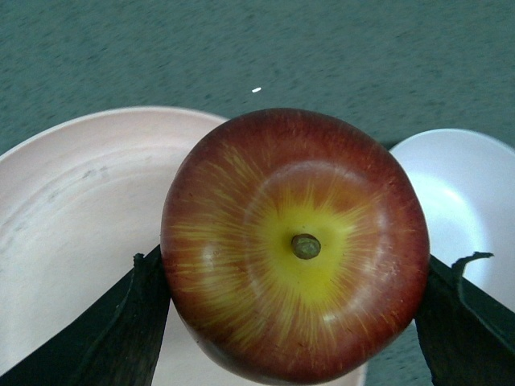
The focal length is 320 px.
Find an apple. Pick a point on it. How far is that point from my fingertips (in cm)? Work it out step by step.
Where the fingertips would meet: pixel (289, 256), depth ≈ 10.2 cm
Apple: pixel (295, 240), depth ≈ 7.6 cm
Ahead = object depth − fingertip depth = 7.6 − 10.2 = -2.6 cm
Right of the fingertips ≈ -0.1 cm
Down from the fingertips ≈ -0.8 cm
Distance = √(ahead² + right² + down²) = √((-2.6)² + (-0.1)² + (-0.8)²) = 2.7 cm
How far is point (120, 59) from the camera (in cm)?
22.4
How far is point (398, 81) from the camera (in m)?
0.251
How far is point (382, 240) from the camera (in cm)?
7.7
